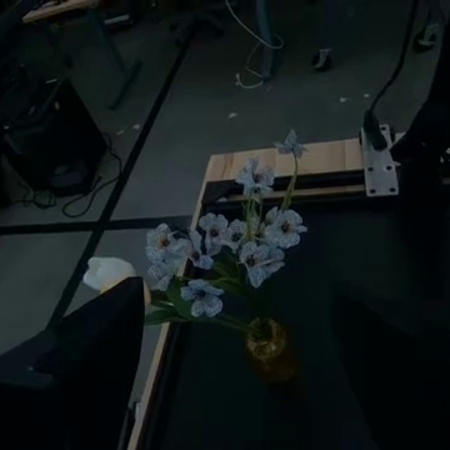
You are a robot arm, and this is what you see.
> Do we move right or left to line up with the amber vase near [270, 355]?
Right
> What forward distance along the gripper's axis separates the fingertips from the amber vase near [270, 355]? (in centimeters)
30.8 centimeters
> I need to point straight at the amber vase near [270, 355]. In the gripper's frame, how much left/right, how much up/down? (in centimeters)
6.7 centimeters right; 25.4 centimeters down
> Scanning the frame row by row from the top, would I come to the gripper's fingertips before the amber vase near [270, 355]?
Yes
